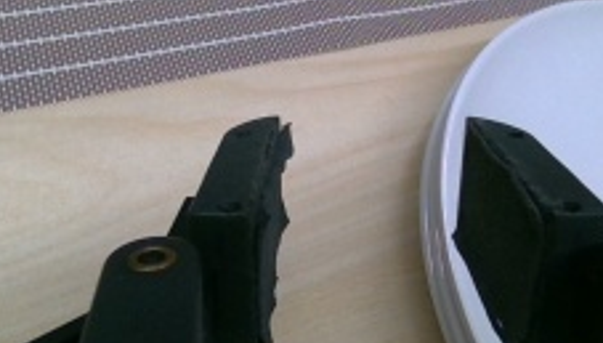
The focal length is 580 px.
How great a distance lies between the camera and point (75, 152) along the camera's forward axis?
0.580 feet

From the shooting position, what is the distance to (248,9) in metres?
0.215

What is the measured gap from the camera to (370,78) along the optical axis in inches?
8.32

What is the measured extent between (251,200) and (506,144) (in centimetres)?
4.2

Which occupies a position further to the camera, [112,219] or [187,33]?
[187,33]

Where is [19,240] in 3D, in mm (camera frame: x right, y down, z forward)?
(-77, 19, 162)

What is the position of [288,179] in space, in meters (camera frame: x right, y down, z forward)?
(-0.004, 0.002, 0.186)

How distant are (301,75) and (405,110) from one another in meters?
0.040

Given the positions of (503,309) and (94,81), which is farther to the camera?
(94,81)

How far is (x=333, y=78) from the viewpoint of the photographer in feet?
0.682

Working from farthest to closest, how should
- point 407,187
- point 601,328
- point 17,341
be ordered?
point 407,187
point 17,341
point 601,328

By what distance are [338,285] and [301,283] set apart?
0.011m

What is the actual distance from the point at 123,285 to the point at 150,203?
10.9 cm

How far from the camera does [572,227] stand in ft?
0.240

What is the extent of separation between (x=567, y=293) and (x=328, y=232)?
108 millimetres

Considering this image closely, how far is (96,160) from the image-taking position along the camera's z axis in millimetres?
177

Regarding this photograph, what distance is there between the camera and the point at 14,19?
19.4 cm

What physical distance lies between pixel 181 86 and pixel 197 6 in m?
0.036

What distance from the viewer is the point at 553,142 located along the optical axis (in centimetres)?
20.7

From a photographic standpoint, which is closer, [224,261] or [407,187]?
[224,261]

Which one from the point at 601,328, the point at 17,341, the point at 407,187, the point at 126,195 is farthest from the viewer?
the point at 407,187

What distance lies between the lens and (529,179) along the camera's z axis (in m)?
0.081

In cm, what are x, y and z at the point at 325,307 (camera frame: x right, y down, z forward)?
(0.7, 3.9, 17.0)
